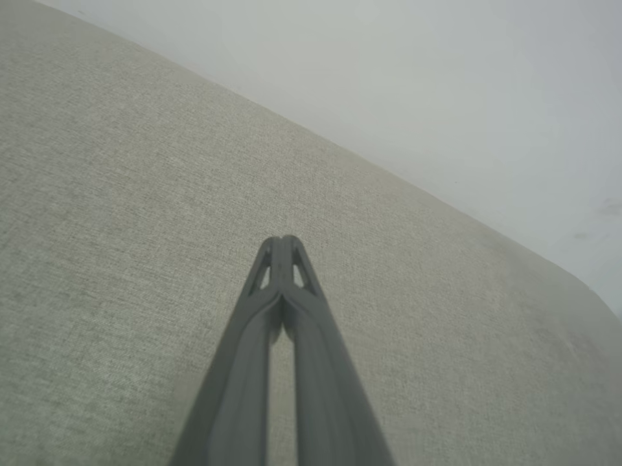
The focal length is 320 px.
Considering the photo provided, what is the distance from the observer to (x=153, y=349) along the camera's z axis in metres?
0.156

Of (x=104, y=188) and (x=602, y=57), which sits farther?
(x=602, y=57)

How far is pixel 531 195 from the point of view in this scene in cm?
69.3

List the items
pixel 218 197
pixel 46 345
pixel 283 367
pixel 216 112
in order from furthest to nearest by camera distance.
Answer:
pixel 216 112 > pixel 218 197 > pixel 283 367 > pixel 46 345

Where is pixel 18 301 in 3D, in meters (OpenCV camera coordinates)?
(-0.135, 0.032, 0.138)

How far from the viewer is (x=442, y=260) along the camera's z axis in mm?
342

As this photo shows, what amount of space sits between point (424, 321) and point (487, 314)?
0.315 ft

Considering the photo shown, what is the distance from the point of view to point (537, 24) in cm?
47.8

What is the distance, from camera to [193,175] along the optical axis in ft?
0.793

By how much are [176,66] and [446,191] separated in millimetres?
570

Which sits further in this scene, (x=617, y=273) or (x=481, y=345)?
(x=617, y=273)

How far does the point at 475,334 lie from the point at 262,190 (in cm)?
22.8

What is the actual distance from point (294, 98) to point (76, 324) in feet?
1.691

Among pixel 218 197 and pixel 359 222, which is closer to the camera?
pixel 218 197

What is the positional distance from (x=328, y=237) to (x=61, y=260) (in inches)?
7.24

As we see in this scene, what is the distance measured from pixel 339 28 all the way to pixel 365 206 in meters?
0.332

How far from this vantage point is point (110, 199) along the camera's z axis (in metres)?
0.193

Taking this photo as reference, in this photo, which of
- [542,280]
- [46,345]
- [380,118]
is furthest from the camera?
[380,118]

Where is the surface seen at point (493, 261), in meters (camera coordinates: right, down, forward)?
(0.231, 0.036, 0.410)

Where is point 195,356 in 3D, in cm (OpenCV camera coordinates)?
(-6.0, 6.4, 16.3)

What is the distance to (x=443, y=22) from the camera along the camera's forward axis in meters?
0.480

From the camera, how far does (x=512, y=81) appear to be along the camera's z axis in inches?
21.13

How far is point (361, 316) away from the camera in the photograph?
0.235 m
